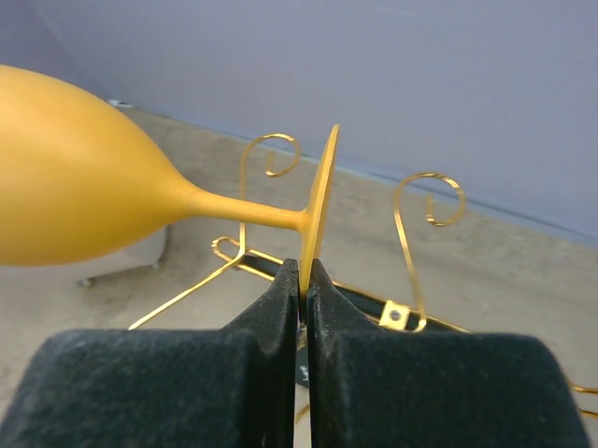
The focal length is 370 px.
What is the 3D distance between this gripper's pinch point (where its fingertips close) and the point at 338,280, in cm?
42.4

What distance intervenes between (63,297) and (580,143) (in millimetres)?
801

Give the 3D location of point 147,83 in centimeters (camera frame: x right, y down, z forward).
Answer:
(-31.5, -29.0, 72.4)

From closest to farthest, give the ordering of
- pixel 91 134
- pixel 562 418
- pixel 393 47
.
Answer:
pixel 562 418, pixel 91 134, pixel 393 47

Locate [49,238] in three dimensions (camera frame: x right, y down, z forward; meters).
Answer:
(-0.087, 0.003, 0.122)

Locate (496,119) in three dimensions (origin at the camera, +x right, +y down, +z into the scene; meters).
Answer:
(0.241, -0.138, 0.458)

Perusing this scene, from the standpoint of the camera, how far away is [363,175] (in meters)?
0.645

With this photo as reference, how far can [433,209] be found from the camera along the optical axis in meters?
0.594

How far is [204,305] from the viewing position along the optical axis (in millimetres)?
579

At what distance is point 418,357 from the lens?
33 mm

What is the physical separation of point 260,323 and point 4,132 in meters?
0.101

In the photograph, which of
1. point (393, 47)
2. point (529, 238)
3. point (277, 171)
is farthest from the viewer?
point (277, 171)

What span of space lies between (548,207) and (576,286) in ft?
0.390

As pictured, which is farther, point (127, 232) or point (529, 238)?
point (529, 238)

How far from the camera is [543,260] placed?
532 millimetres

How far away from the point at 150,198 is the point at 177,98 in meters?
0.674

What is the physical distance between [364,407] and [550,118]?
506 mm

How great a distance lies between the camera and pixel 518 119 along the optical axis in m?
0.444

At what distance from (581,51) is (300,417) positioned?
20.40 inches

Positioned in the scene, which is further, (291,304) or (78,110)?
(78,110)

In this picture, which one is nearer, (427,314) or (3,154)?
(3,154)

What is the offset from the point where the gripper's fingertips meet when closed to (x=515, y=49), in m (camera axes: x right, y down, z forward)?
(0.219, -0.203, 0.226)

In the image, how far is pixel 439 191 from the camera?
1.997ft

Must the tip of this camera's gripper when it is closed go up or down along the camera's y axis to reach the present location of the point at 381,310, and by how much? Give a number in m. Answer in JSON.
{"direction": "down", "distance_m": 0.042}

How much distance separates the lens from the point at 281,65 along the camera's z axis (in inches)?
21.14

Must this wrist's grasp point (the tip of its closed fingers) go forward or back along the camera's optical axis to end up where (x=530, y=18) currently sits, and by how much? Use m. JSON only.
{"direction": "forward", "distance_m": 0.197}

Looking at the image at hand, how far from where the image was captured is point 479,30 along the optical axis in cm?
37.5
